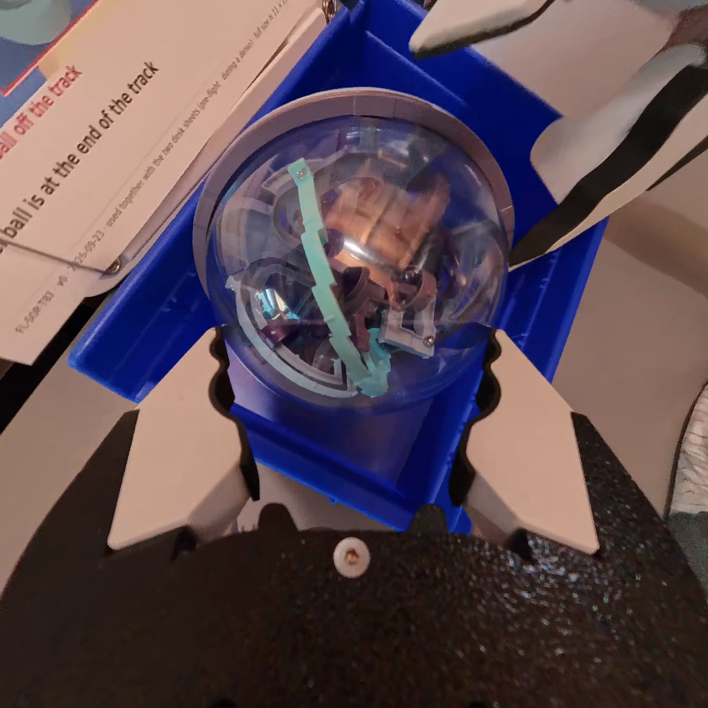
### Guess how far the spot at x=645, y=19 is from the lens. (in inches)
16.1 inches

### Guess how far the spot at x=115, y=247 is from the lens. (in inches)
4.9 inches

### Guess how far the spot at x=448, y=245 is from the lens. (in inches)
4.5 inches

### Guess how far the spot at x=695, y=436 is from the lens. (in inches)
12.0 inches

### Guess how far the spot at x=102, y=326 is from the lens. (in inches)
5.2 inches

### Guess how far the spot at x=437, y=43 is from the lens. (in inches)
3.1 inches

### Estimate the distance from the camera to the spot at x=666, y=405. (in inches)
12.6 inches

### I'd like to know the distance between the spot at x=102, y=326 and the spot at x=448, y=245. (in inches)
6.0 inches

